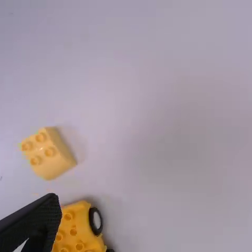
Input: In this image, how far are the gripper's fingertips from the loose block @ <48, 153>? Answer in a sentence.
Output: The loose block @ <48, 153> is 14.6 centimetres away.
